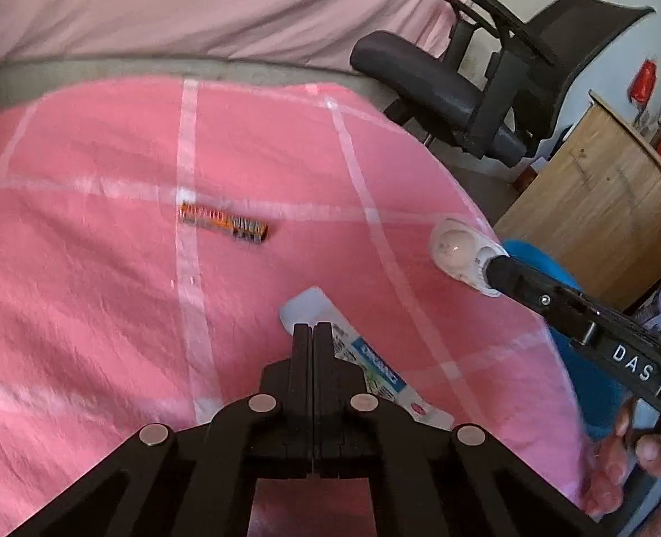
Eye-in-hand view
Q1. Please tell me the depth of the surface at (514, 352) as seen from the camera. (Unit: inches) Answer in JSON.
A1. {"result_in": 6.9}

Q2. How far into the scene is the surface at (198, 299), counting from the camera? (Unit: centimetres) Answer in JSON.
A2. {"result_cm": 12.3}

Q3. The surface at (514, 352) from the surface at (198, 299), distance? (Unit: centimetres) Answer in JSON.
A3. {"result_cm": 16.9}

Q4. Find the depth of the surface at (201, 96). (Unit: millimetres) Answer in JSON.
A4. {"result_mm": 187}

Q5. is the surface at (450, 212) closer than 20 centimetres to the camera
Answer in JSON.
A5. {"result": false}

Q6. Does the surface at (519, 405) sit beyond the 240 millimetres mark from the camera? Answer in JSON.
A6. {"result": false}

